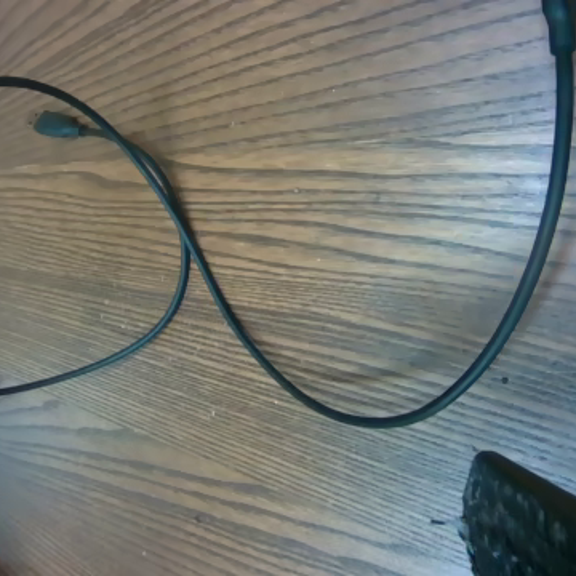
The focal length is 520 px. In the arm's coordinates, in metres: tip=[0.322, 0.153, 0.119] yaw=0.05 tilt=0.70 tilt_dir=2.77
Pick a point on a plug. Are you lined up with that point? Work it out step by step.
Plug: pixel (56, 125)
Where the gripper would land if lowered straight down: (437, 335)
Error right in the image ≈ -0.230 m
Error up in the image ≈ 0.094 m
Image right, in the arm's axes = (cos(yaw), sin(yaw)) = (cos(0.05), sin(0.05)) = (0.999, 0.050)
Image up, in the arm's axes = (-sin(yaw), cos(yaw)) = (-0.050, 0.999)
Move = error right · image right + error up · image up = -0.230 · (0.999, 0.050) + 0.094 · (-0.050, 0.999) = (-0.234, 0.082) m
Target = tip + move = (0.322, 0.153) + (-0.234, 0.082) = (0.088, 0.235) m
Distance to move = √((-0.234)² + 0.082²) = 0.248 m
Lined up (within 0.02 m)? 0.248 ≥ 0.02, so no
